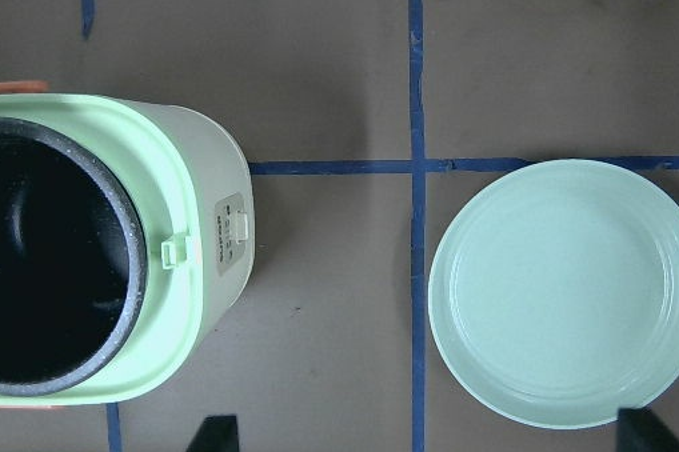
Euclidean distance, fingertips → the side label at (231,236)?
1. 0.243 metres
2. 0.115 metres
3. 0.055 metres

1.

